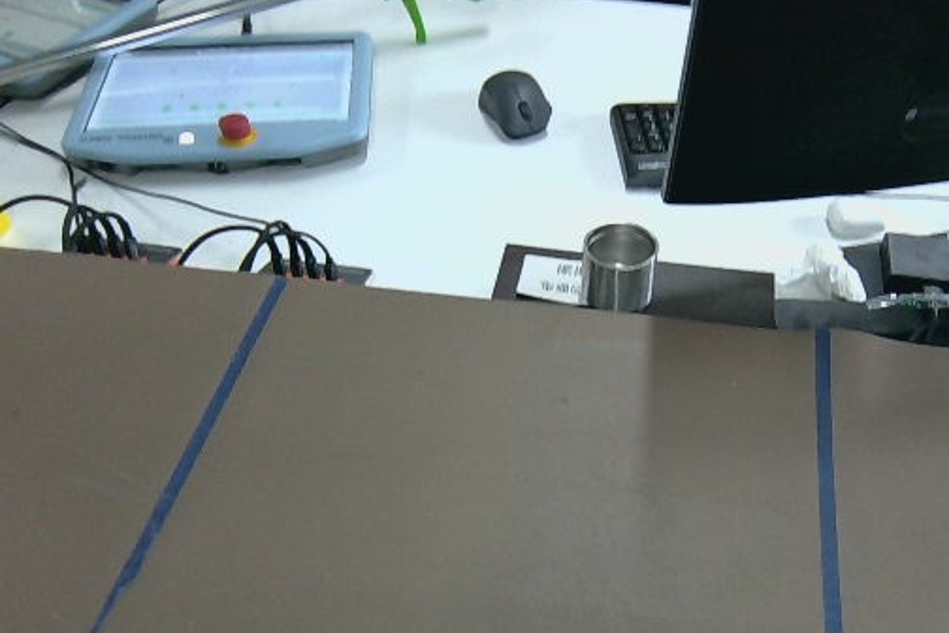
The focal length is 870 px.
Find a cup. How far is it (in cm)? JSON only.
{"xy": [616, 251], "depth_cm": 66.0}
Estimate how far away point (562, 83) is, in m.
1.010
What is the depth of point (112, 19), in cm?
97.1
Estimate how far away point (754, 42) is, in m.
0.553
